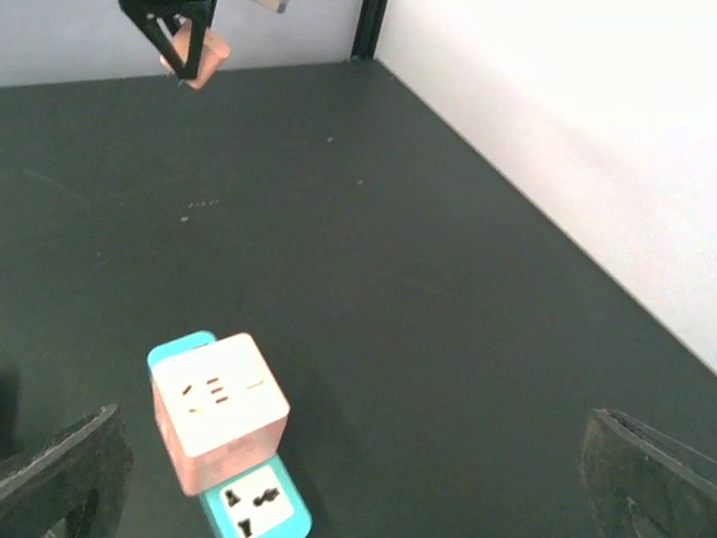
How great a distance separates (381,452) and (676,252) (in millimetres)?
371

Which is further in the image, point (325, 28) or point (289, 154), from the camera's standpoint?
point (325, 28)

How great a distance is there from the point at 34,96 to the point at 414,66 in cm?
51.4

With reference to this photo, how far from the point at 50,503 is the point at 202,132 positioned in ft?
1.80

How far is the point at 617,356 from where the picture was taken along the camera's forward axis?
469mm

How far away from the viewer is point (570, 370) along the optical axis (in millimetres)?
446

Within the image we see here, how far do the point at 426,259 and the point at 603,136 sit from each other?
0.24 m

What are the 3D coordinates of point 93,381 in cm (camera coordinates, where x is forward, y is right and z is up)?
(34.2, -19.0, -8.1)

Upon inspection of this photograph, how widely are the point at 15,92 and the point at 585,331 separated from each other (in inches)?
26.49

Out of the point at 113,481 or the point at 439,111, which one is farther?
the point at 439,111

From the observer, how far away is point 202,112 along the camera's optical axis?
0.59m

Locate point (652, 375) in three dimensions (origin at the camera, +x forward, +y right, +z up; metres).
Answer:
(0.463, 0.275, -0.099)

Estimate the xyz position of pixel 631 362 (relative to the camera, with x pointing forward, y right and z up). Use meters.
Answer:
(0.469, 0.258, -0.089)

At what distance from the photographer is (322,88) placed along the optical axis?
0.70 meters

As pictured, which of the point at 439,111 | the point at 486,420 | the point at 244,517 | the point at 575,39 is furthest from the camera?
the point at 439,111

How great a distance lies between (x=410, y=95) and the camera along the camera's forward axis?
29.21 inches

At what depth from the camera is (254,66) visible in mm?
734

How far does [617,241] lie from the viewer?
550 millimetres

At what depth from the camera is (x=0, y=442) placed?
0.30m

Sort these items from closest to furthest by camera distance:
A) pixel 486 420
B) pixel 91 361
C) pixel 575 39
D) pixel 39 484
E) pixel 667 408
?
pixel 39 484 → pixel 91 361 → pixel 486 420 → pixel 667 408 → pixel 575 39

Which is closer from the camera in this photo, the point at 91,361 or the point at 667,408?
the point at 91,361

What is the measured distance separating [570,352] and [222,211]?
14.18 inches

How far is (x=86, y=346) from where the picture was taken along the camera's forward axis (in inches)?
14.09
